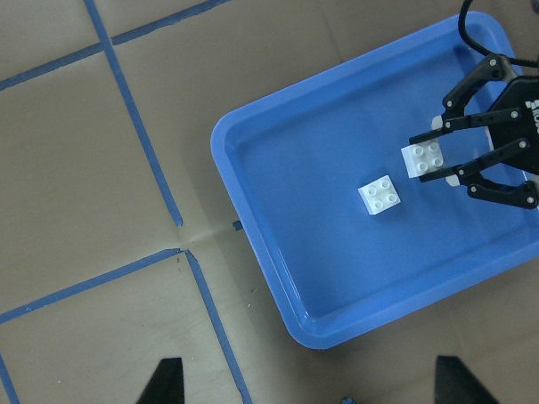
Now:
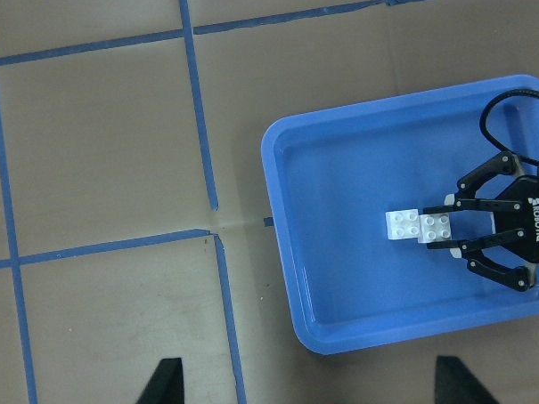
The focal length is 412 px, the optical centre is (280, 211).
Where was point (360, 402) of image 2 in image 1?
[373, 387]
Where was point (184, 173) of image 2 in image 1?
[139, 194]
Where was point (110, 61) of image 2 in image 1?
[33, 94]
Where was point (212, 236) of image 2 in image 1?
[183, 253]
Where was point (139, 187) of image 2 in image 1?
[95, 219]
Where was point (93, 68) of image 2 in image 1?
[16, 105]
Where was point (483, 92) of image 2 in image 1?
[430, 39]
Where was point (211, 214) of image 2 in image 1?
[177, 230]
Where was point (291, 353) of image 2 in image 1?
[292, 354]
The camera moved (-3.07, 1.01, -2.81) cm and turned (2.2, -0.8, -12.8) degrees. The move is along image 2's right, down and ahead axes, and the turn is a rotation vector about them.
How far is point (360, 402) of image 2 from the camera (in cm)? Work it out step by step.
Same point in image 1: (373, 387)
Lens distortion: small
Without the rotation = (373, 387) rotated by (-2.2, 0.8, 12.8) degrees = (337, 424)
Shift in x = 337 - 360 = -23 px
Pixels from centre = 337 - 280 = 57 px
Depth = (focal length · move right - pixels from centre · move ahead) / shift = (412 · (-3.07) - 57 · (-2.81)) / (-23) = (-1264.84 - (-160.17)) / (-23) = -1104.67 / (-23) = 48.0 cm
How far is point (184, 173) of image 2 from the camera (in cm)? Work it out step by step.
Same point in image 1: (139, 194)
Lens distortion: small
Without the rotation = (139, 194) rotated by (-2.2, 0.8, 12.8) degrees = (151, 180)
Shift in x = 151 - 184 = -33 px
Pixels from centre = 151 - 280 = -129 px
Depth = (focal length · move right - pixels from centre · move ahead) / shift = (412 · (-3.07) - (-129) · (-2.81)) / (-33) = (-1264.84 - 362.49) / (-33) = -1627.33 / (-33) = 49.3 cm
